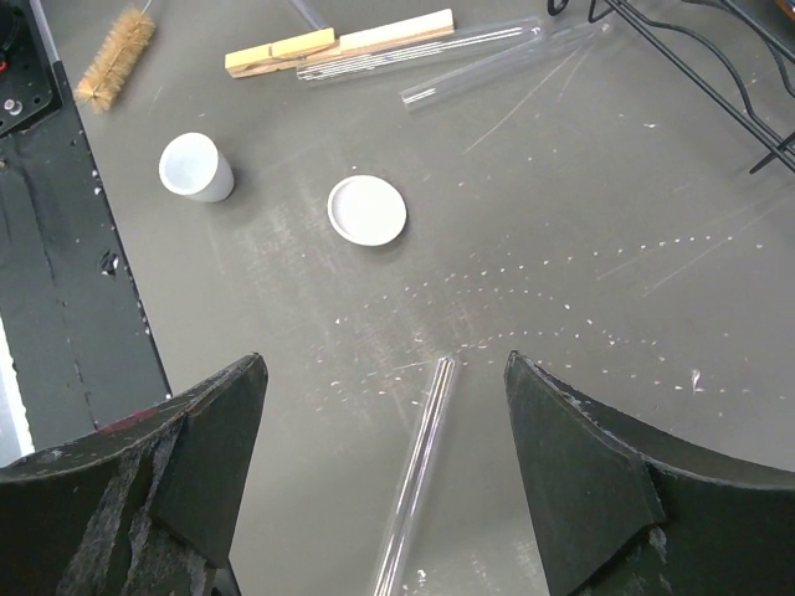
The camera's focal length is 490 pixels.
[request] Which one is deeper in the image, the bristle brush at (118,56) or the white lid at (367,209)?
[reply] The bristle brush is the more distant one.
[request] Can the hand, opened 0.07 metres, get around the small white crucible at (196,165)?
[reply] yes
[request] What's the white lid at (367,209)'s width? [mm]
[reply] I'd put it at 53 millimetres.
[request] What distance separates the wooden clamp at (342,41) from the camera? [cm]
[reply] It's 36 centimetres away.
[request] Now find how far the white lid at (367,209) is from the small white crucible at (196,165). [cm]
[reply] Around 13 centimetres.
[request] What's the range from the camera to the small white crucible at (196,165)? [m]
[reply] Estimated at 0.34 metres.
